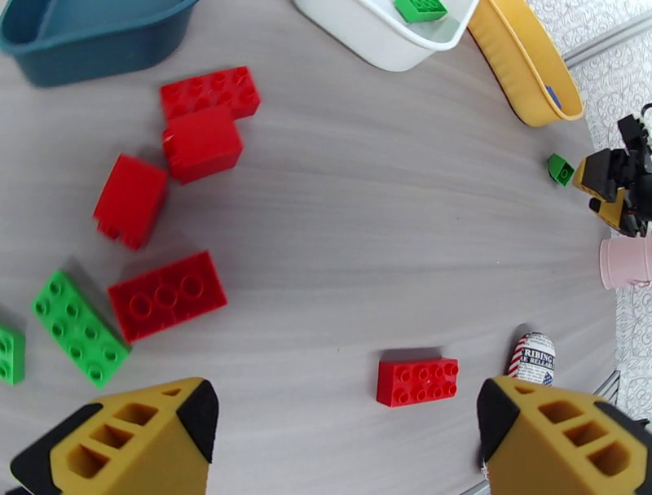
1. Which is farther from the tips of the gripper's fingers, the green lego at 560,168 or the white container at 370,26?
The green lego.
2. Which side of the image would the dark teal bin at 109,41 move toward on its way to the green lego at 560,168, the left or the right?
Right.
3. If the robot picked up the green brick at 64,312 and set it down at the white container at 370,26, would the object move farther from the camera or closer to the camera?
Farther.
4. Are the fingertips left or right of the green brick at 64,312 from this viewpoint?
Right.
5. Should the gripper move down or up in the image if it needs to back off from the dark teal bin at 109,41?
Down.
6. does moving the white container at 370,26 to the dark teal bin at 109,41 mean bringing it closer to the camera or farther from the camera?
Closer.
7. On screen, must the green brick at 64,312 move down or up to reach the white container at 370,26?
Up.
